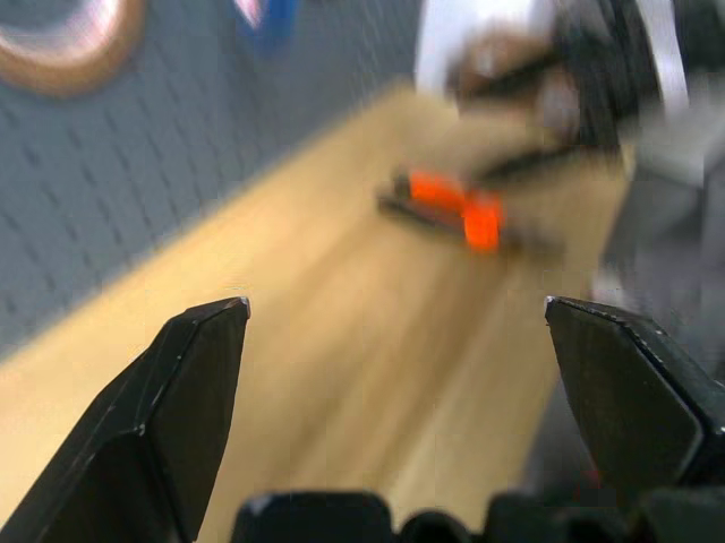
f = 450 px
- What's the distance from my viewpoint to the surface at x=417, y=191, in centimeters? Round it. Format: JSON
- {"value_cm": 39}
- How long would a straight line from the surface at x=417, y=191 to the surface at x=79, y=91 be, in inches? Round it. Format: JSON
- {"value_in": 10}
